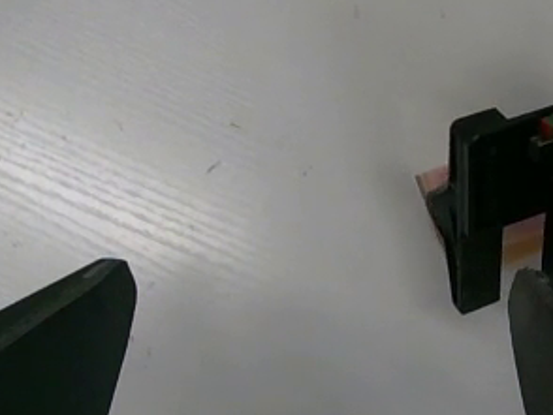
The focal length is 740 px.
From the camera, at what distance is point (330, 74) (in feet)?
1.359

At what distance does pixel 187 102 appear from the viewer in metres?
0.404

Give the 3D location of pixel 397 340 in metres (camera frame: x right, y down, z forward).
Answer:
(0.067, 0.074, 0.405)

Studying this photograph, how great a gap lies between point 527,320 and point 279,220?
0.898 ft

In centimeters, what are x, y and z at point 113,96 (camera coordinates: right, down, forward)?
(-8.5, -5.9, 39.9)

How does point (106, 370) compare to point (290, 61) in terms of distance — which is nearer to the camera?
point (106, 370)

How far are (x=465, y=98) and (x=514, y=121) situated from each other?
0.499 feet

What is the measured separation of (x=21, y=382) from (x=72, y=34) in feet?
1.073

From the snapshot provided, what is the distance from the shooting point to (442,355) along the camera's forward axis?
40.7 centimetres

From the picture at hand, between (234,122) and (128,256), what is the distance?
0.090 metres

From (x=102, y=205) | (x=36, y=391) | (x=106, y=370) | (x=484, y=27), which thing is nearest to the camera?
(x=36, y=391)

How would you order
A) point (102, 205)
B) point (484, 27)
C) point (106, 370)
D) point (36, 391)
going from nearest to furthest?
point (36, 391) < point (106, 370) < point (102, 205) < point (484, 27)

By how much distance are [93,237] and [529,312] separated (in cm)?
29.5

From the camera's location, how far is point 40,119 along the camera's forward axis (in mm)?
394

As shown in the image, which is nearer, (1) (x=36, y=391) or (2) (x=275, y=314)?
(1) (x=36, y=391)

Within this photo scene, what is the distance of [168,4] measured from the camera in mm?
407

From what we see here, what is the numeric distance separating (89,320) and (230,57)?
11.70 inches

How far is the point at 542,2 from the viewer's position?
434 millimetres

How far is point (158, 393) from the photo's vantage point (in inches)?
15.30

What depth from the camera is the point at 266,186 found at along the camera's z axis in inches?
15.93

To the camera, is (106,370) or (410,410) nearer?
(106,370)

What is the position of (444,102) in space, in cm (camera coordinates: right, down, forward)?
(9.8, -6.1, 42.1)

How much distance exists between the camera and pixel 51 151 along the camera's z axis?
393mm
